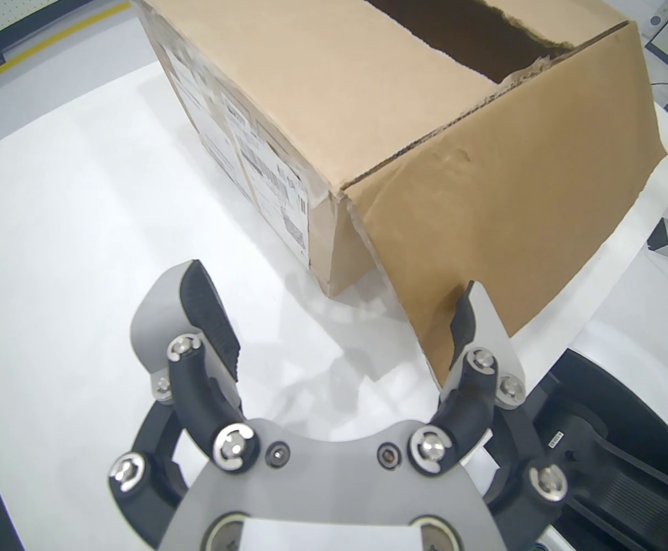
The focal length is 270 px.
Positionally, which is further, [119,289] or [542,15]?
[119,289]

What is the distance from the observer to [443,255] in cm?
12.1

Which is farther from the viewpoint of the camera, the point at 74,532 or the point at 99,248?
the point at 99,248

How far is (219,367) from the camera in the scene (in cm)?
8.7

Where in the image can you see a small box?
(667, 236)

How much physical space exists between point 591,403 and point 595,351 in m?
0.107

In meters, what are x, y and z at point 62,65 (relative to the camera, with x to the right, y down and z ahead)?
(-1.409, -1.086, 1.187)

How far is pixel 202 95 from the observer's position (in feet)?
0.550

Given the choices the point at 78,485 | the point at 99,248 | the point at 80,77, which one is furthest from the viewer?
the point at 80,77

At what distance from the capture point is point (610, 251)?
289 millimetres

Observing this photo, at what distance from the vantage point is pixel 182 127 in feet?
0.978

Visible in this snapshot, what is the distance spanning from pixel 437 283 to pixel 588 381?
0.587 m

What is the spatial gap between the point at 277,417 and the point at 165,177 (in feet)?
0.892

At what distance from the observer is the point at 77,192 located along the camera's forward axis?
26.8cm

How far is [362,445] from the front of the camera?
60 mm

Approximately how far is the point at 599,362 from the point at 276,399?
0.610 metres

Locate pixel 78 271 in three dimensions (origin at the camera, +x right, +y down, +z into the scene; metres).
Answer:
(-0.251, -0.004, 0.245)

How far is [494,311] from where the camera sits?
10.3cm
